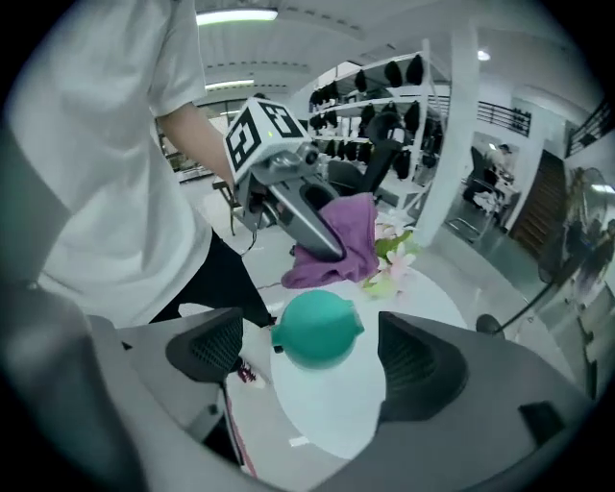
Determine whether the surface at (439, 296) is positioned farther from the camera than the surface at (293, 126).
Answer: Yes.
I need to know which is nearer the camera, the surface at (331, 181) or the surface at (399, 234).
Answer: surface at (399, 234)
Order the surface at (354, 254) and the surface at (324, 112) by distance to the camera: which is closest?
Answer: surface at (354, 254)
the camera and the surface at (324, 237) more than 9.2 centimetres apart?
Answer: Yes.
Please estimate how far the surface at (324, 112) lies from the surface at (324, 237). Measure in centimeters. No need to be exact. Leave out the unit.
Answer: 275
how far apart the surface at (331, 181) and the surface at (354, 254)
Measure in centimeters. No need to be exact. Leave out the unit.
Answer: 132
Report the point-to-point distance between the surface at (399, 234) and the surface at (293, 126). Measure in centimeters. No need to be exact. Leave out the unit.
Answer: 29
